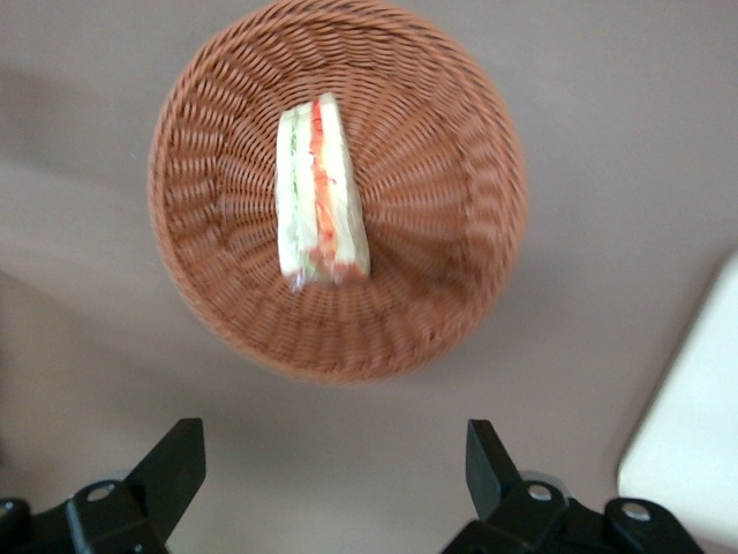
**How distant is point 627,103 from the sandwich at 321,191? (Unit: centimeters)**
Just about 25.4 cm.

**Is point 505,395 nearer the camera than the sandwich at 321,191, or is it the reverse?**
The sandwich at 321,191 is nearer the lens.

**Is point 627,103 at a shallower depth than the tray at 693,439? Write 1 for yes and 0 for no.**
1

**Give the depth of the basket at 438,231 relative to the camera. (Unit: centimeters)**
About 38.3 cm.

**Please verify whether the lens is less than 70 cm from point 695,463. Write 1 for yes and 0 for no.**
1

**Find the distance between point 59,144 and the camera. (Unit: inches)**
Approximately 16.2 in.

